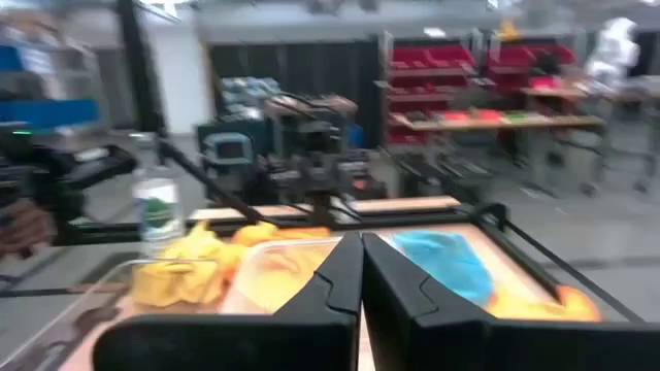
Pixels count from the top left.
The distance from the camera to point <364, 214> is 83.9 centimeters.
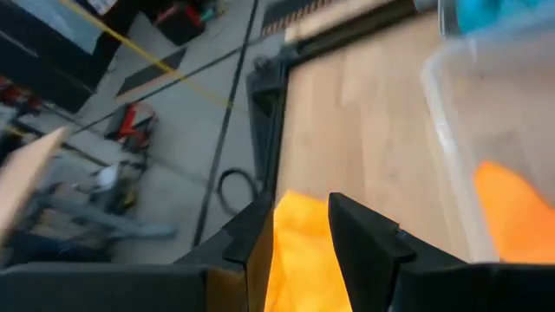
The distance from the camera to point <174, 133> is 279.5 centimeters.
